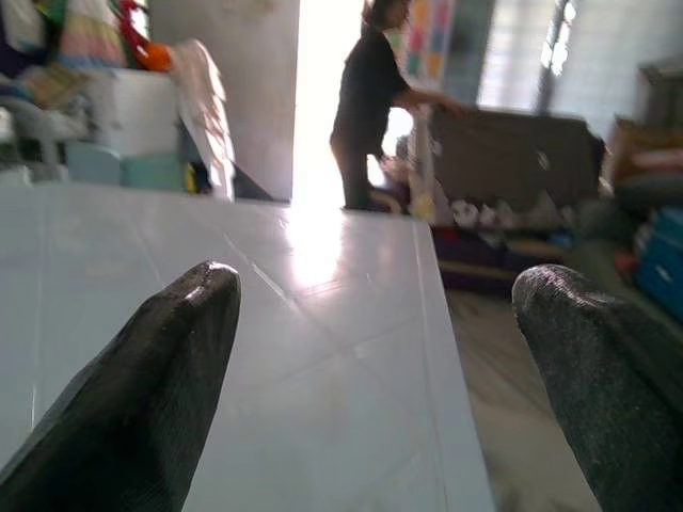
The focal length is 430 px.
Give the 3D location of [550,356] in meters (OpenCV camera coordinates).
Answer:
(0.043, 0.022, 0.089)

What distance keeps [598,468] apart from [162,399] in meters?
0.073

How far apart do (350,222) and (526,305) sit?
64.3 cm

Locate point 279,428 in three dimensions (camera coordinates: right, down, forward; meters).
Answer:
(-0.039, 0.115, 0.274)

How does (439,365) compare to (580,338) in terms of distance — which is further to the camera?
(439,365)

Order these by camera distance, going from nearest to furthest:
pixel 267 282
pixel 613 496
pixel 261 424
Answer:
pixel 613 496, pixel 261 424, pixel 267 282

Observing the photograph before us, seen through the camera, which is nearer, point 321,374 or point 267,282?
point 321,374

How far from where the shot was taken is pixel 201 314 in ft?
0.249

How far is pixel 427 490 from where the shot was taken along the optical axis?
0.781ft

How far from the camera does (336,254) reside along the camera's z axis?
1.918 feet

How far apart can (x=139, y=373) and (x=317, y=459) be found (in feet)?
0.717

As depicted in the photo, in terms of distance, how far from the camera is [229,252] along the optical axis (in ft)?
1.842

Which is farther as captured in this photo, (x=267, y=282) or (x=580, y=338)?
(x=267, y=282)

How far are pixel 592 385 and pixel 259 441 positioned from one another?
23.0 cm

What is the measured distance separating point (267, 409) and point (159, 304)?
0.766ft

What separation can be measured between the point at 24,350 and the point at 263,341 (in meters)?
0.180

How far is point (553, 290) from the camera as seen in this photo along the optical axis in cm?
8.8

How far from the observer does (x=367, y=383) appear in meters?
0.324

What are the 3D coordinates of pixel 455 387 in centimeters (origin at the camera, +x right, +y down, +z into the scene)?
(8.7, 10.7, 32.9)

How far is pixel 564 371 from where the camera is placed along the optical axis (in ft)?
0.275

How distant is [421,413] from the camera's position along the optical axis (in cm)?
29.8

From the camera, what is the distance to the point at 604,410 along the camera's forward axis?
0.073 metres

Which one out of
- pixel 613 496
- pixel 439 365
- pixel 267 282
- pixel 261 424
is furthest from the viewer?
pixel 267 282
